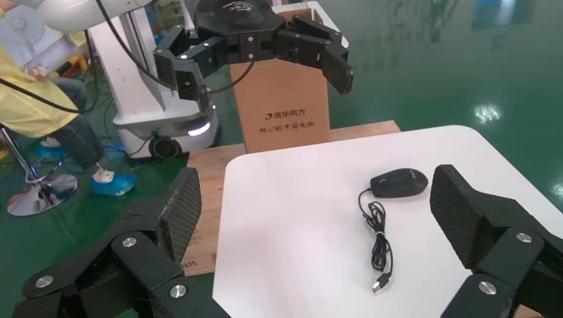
Please report the distance between the lens and the mouse seen at 399,182.
0.67 metres
Please report the distance between the lens and pixel 442,95.
2.29 metres
Please report the distance between the lens and pixel 87,156.
1.98 metres
Please report the distance between the lens and pixel 18,204.
2.09 metres
Please report the distance between the lens and pixel 363,104.
2.28 metres
Please report the distance between the lens and pixel 297,165.
0.79 metres
